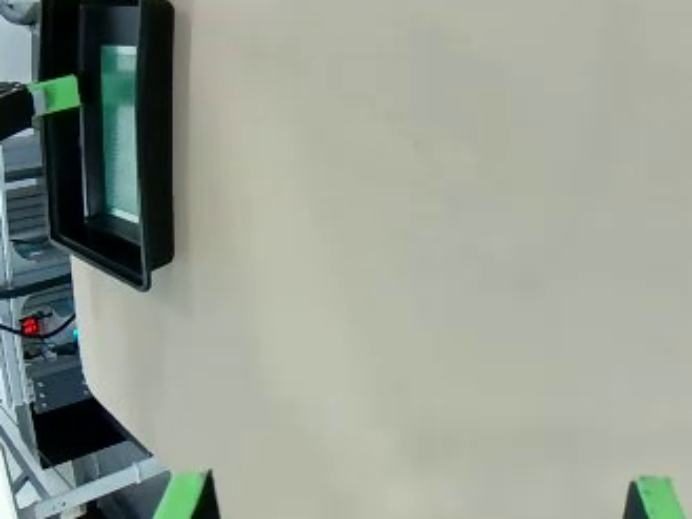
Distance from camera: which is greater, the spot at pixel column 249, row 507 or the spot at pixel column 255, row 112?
the spot at pixel column 249, row 507

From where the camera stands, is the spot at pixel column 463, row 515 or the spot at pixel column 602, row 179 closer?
the spot at pixel column 602, row 179

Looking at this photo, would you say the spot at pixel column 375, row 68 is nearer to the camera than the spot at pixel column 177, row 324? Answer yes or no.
yes

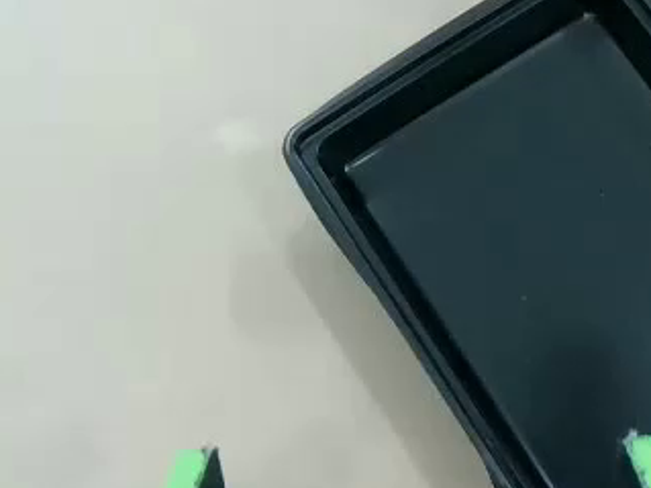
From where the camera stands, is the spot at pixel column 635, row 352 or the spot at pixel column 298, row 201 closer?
the spot at pixel column 635, row 352

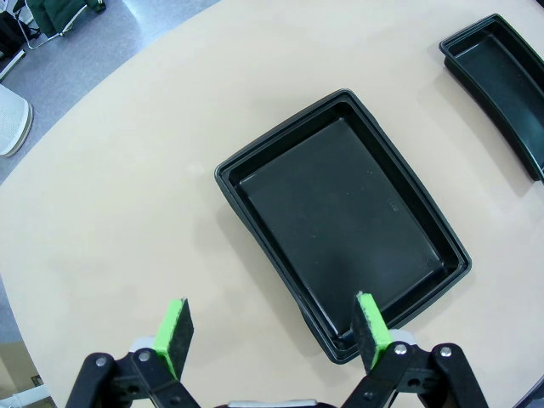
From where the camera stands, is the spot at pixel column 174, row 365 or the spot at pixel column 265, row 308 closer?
the spot at pixel column 174, row 365

